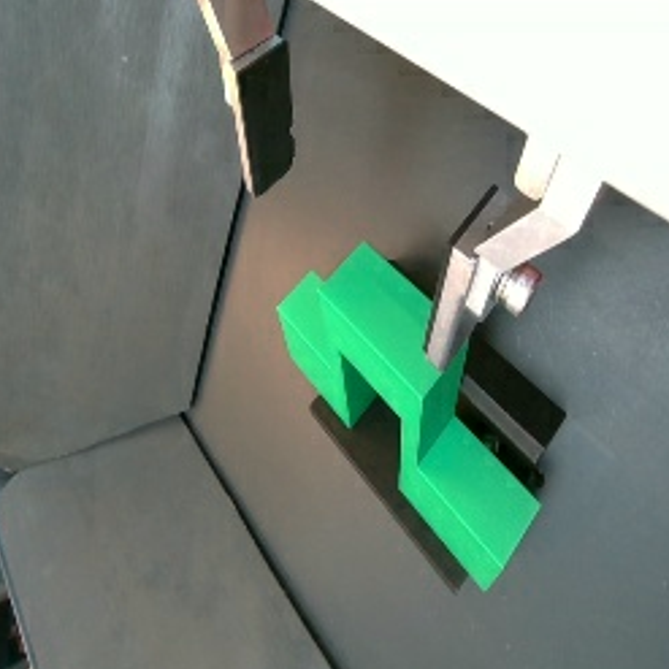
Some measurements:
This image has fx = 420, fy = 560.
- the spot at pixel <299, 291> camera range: 26.5 cm
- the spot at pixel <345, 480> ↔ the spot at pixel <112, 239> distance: 25.3 cm
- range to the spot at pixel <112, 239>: 36.3 cm
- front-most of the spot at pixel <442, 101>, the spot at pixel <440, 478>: the spot at pixel <440, 478>
